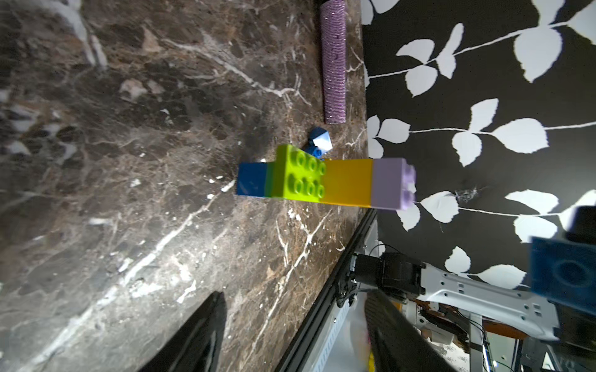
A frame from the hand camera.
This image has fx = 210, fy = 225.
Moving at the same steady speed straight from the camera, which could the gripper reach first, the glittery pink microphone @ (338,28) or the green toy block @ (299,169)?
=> The green toy block.
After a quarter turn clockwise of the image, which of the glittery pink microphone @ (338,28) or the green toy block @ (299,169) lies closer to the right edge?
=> The glittery pink microphone.
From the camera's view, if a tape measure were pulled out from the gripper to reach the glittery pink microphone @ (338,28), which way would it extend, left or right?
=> Right.
